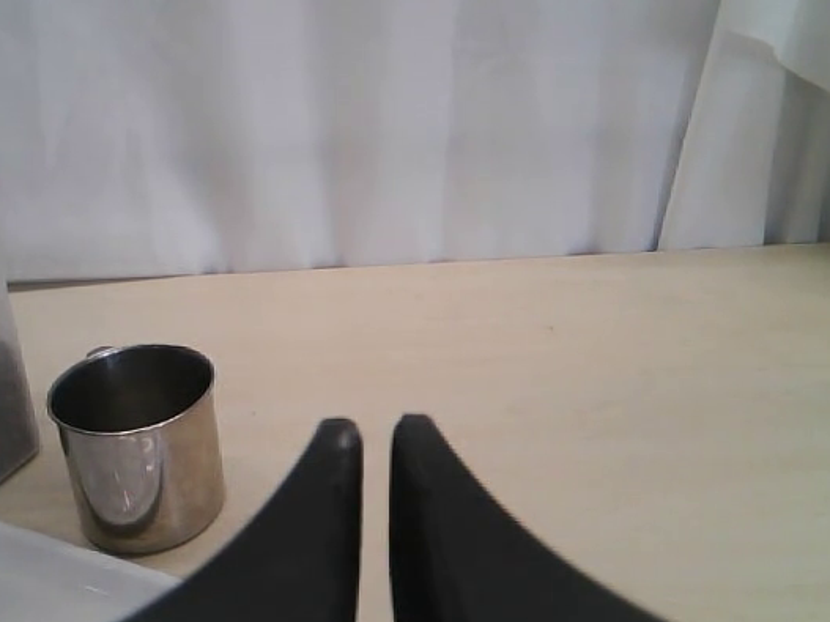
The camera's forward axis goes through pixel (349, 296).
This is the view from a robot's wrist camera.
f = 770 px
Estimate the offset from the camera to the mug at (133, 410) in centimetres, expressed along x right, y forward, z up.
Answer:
-12.3, 44.1, -6.4
